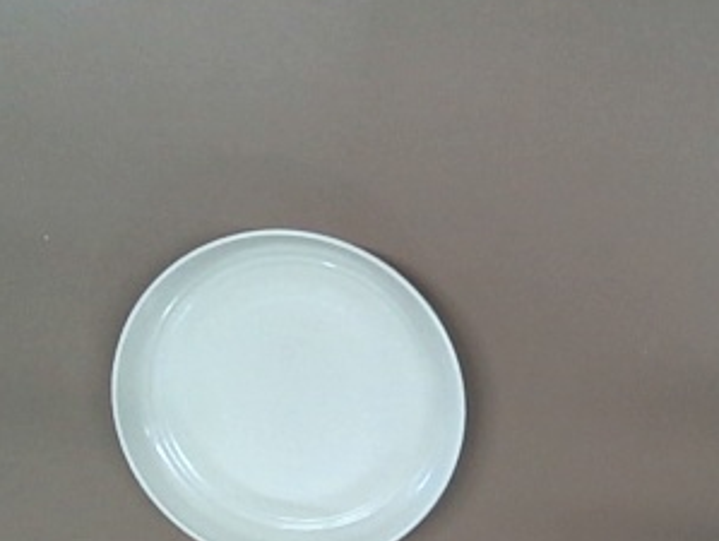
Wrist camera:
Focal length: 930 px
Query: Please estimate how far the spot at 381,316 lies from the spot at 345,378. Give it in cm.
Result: 4.3 cm
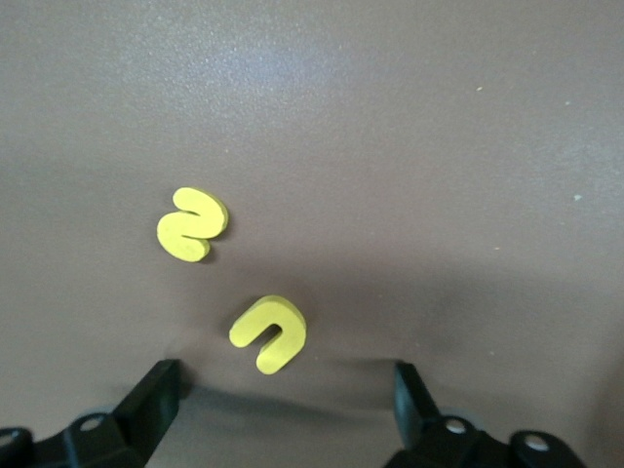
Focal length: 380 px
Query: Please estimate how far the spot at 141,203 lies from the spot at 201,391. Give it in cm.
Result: 7.7 cm
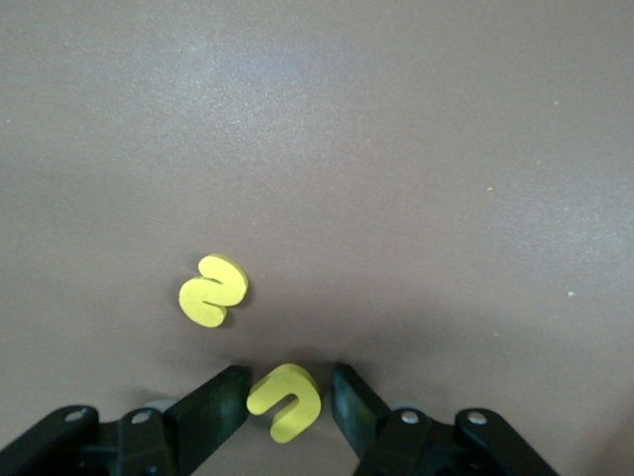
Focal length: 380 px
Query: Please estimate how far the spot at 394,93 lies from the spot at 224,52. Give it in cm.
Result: 6.6 cm
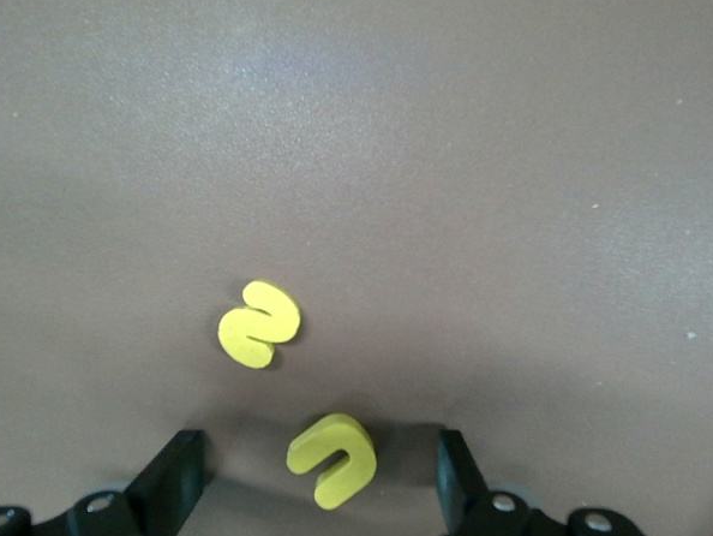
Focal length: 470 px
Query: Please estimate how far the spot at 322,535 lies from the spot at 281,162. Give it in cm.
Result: 12.2 cm
